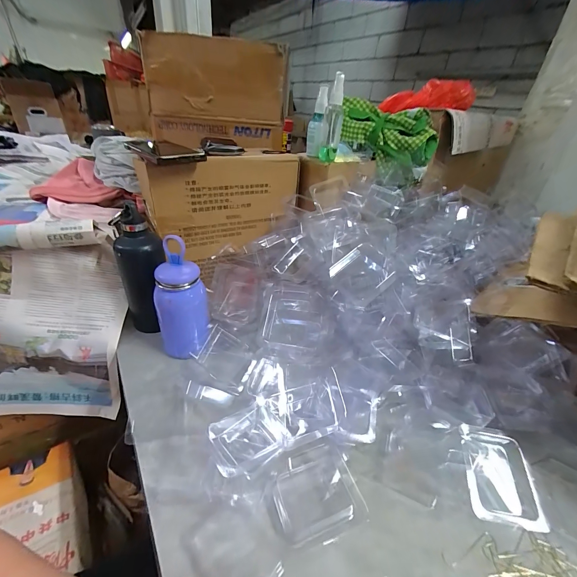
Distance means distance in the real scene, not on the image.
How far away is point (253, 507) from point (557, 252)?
486 millimetres

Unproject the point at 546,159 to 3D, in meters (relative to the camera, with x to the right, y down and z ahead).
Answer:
(0.690, -0.345, 0.755)

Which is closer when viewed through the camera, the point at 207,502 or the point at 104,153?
the point at 207,502

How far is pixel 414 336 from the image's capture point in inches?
16.49

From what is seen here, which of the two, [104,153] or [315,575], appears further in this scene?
[104,153]

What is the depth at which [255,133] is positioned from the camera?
2.342 ft

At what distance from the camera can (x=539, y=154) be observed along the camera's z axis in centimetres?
76.5

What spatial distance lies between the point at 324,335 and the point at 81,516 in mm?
539

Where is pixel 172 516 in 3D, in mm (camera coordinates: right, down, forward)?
(-117, 230, 285)

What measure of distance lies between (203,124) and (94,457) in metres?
0.849

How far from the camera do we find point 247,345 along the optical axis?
45.3cm

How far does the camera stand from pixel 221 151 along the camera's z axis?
0.518m

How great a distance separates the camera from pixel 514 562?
275mm

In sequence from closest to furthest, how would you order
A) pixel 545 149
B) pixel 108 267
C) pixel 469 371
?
pixel 469 371 → pixel 108 267 → pixel 545 149

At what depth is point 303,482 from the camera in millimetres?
315

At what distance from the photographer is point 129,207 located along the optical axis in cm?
41.9

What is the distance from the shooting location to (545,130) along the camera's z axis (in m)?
0.736

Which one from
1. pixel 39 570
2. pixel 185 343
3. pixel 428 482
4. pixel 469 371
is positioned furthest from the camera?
pixel 185 343

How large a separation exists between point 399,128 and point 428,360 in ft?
1.484

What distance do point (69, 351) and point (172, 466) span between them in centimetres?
28.2

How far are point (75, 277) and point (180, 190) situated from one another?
229mm

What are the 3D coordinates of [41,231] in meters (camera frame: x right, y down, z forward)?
(-0.351, -0.081, 0.402)

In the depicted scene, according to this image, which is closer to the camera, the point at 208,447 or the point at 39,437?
the point at 208,447
